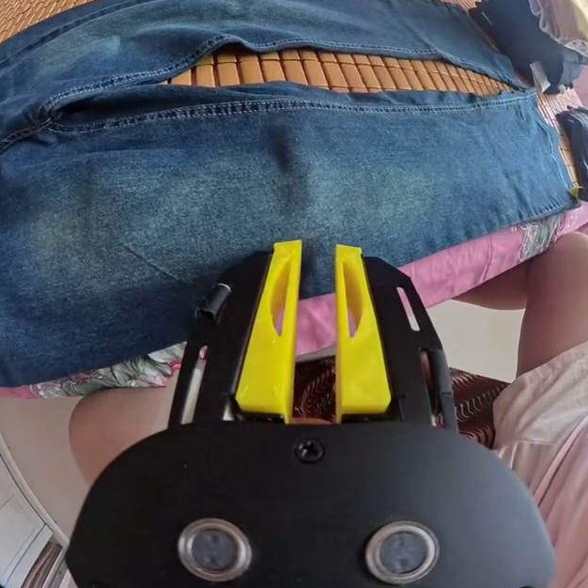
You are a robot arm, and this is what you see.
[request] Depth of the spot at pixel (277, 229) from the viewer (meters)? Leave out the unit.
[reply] 0.201
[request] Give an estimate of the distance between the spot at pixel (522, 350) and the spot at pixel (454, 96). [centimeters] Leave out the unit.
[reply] 43.1
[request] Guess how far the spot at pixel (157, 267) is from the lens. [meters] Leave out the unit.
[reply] 0.181
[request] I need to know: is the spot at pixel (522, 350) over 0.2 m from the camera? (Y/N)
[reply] Y.
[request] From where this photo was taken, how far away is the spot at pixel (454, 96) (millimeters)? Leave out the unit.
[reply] 248
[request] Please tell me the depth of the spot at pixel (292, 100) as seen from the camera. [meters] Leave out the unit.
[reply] 0.200
